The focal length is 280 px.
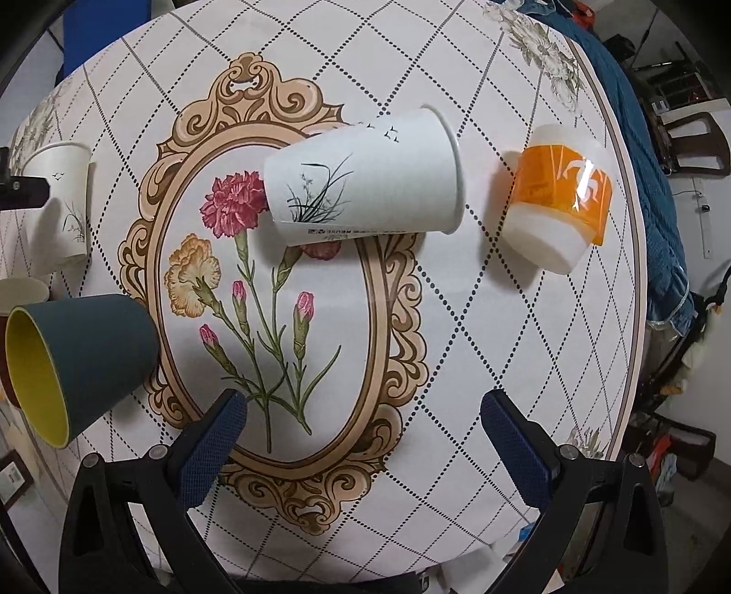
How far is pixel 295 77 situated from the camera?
0.151 meters

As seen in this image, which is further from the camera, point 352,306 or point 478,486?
point 478,486

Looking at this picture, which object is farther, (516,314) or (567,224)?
(516,314)

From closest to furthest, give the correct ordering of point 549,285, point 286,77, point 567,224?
1. point 567,224
2. point 286,77
3. point 549,285

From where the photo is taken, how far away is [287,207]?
0.118 m

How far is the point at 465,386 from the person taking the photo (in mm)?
201

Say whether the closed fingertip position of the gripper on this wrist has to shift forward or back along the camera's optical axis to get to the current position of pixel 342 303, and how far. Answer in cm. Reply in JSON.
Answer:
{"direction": "forward", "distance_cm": 5.0}

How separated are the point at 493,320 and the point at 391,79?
20.3 cm

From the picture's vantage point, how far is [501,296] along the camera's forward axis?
19.5 centimetres

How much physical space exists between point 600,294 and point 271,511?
38.2 centimetres

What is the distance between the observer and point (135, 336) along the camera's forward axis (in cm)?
12.9

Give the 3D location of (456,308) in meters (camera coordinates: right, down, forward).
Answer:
(0.066, -0.002, 0.191)

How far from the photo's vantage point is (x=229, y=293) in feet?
0.551

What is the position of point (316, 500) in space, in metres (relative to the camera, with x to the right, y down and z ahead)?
(-0.039, 0.160, 0.196)

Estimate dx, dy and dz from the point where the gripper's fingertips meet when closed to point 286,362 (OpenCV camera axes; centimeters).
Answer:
(-5.1, -0.2, 4.9)

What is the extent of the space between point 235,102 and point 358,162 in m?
0.132

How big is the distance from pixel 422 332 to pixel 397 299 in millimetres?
29

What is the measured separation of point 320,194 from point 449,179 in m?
0.057

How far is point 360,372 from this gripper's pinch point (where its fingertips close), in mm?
58

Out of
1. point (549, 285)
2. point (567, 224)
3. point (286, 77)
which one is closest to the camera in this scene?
point (567, 224)

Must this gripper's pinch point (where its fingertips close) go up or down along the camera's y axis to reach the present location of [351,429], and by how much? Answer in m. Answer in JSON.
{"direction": "down", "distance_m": 0.050}

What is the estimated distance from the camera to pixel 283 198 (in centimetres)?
11.6

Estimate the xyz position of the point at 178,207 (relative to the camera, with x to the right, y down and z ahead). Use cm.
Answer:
(-12.6, -7.0, 15.4)

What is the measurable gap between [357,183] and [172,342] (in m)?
0.161

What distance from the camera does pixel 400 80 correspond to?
0.162 meters

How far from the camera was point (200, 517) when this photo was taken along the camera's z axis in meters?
0.185

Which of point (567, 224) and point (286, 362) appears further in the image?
point (286, 362)
